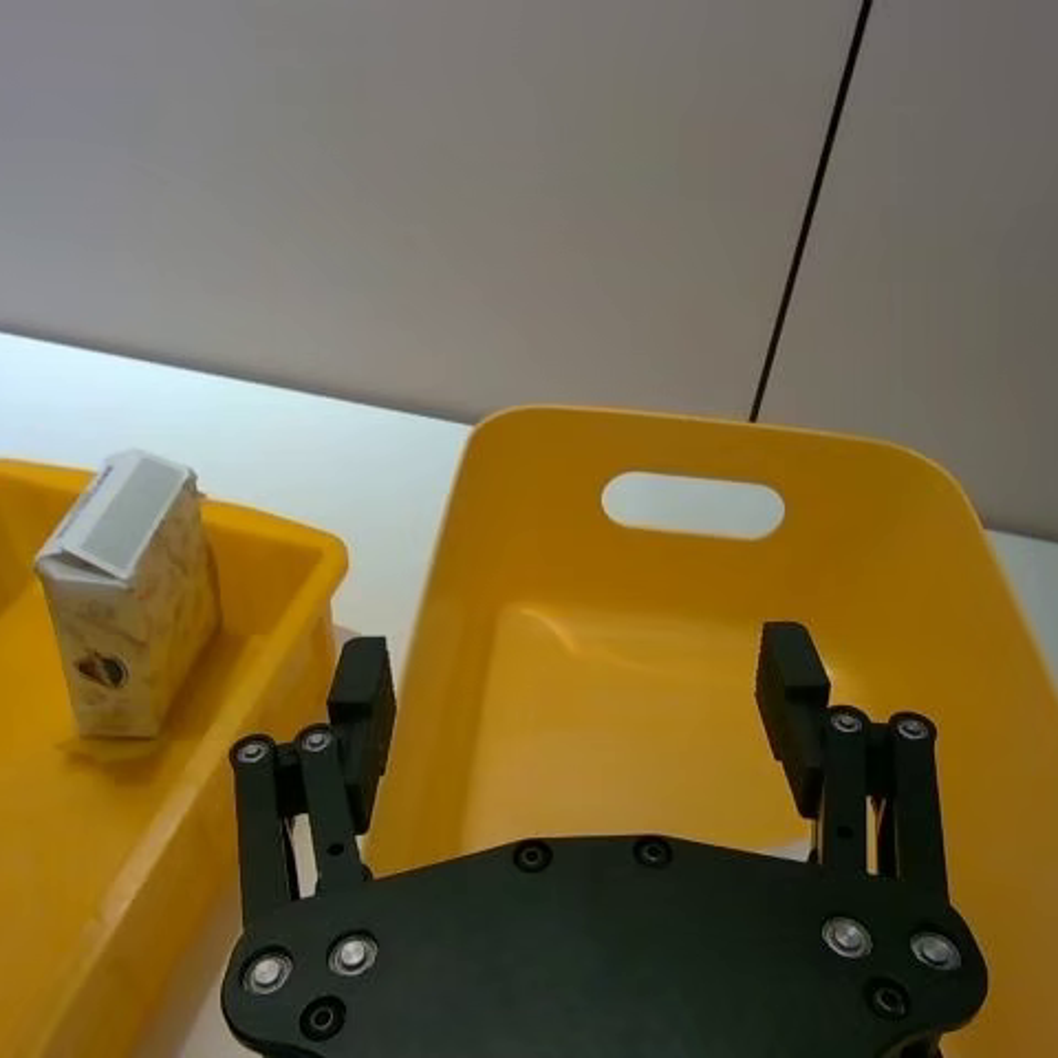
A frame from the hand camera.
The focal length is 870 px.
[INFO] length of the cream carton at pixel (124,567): 11.1 cm
